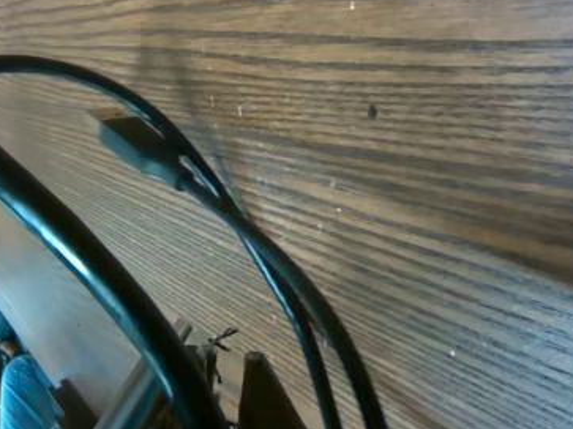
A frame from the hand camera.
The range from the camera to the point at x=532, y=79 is 8.5cm.
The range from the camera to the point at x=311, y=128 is 12.4cm.
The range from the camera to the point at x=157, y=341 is 6.8cm.
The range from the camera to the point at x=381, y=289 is 12.7cm.
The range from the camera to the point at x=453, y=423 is 12.6cm.
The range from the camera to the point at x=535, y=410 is 10.9cm.
